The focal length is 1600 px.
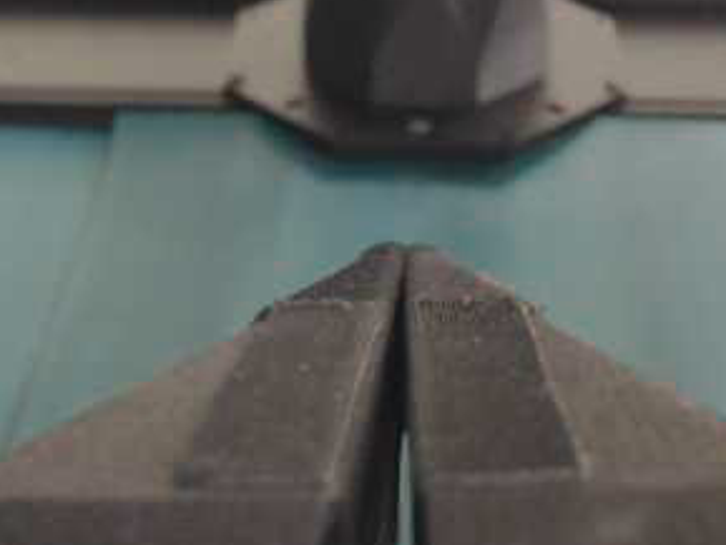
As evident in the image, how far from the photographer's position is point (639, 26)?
959 millimetres

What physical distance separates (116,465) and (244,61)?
78.5 cm

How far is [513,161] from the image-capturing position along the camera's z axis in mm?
800

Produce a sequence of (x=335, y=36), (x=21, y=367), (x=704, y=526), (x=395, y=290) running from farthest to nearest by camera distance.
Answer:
(x=335, y=36), (x=21, y=367), (x=395, y=290), (x=704, y=526)

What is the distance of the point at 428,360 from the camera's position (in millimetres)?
127

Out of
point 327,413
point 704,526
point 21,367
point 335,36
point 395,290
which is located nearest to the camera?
point 704,526

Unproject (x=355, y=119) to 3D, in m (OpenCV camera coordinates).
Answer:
(-0.004, -0.078, 0.814)

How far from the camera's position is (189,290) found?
697 mm

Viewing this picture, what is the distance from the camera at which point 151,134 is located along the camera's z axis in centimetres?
82.4

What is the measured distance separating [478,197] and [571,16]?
8.05 inches

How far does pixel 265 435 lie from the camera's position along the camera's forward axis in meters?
0.109

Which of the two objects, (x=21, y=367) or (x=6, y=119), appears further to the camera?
(x=6, y=119)

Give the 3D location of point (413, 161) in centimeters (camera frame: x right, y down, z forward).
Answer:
(2.5, -5.5, 79.8)

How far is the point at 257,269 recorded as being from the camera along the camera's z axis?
0.712 meters

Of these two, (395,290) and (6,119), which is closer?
(395,290)

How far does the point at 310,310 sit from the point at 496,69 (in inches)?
27.19

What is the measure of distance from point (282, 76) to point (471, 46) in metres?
0.114

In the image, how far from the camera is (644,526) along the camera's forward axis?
9.2cm

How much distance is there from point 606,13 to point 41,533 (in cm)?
91.7

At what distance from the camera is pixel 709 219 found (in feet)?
2.467

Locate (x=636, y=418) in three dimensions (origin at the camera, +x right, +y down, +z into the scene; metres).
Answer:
(0.019, 0.010, 0.109)

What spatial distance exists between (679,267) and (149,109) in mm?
299
